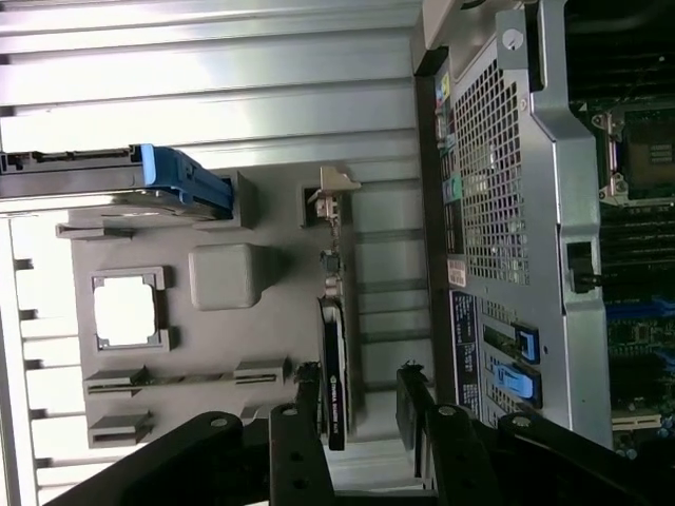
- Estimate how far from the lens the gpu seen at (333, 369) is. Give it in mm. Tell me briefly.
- Maybe 248 millimetres.
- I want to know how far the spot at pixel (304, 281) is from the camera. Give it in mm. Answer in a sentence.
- The depth is 322 millimetres.
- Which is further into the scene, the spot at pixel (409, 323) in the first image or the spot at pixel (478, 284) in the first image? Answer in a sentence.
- I think the spot at pixel (409, 323) in the first image.
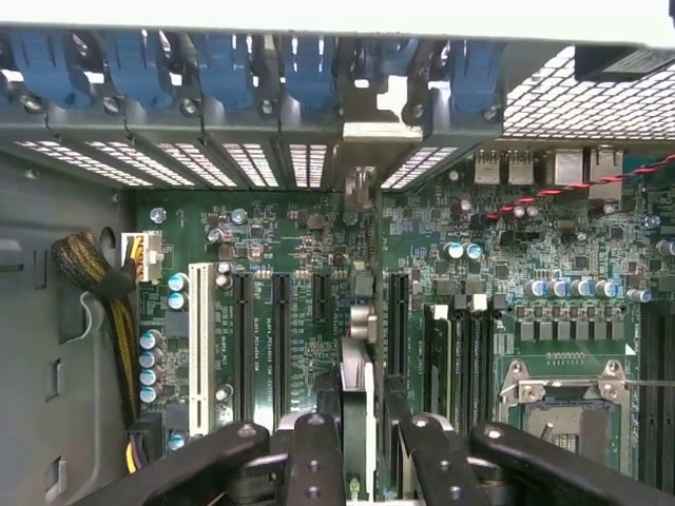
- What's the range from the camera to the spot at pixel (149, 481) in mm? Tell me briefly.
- 81 millimetres from the camera.
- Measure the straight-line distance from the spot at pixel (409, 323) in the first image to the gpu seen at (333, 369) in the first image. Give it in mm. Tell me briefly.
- approx 101 millimetres
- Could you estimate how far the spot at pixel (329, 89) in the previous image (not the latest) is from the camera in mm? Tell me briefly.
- 324 millimetres, roughly.
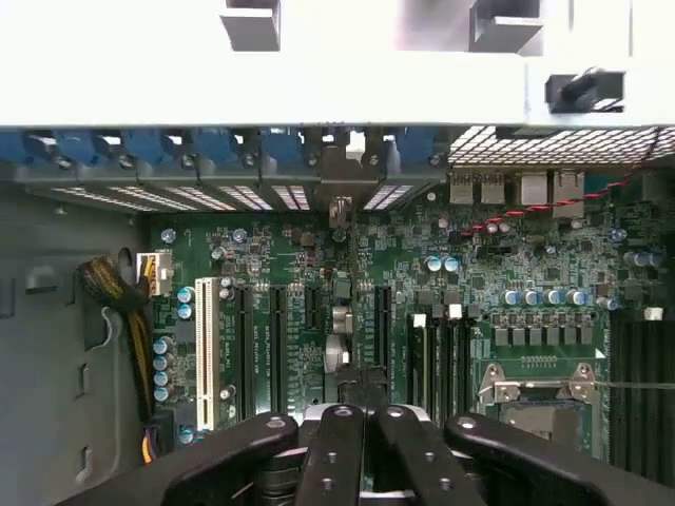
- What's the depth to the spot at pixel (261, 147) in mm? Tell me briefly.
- Approximately 133 millimetres.
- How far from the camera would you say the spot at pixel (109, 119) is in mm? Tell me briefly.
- 95 millimetres.
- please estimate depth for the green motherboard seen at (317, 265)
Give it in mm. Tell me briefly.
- Approximately 246 millimetres.
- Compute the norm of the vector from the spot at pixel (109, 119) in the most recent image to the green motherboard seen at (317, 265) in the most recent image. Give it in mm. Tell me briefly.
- 161 millimetres
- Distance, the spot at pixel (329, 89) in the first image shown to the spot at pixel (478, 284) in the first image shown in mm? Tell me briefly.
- 188 millimetres
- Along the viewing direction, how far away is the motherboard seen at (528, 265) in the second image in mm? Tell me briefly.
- 227 millimetres.
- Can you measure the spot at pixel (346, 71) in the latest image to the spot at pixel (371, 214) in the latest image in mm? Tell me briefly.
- 153 millimetres
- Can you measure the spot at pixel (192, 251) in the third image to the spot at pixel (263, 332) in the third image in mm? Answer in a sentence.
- It's about 63 millimetres.
